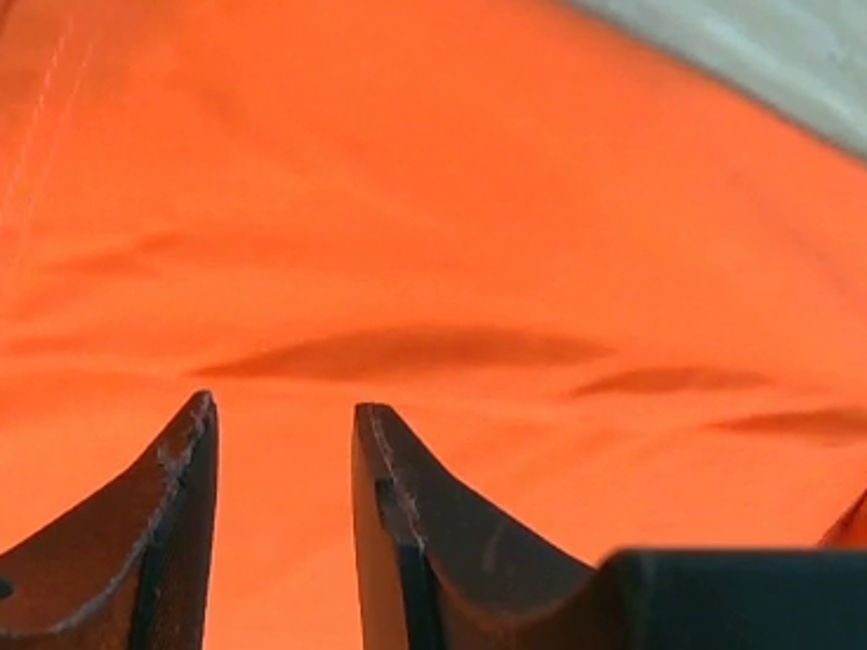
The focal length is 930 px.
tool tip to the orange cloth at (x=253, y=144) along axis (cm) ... 7
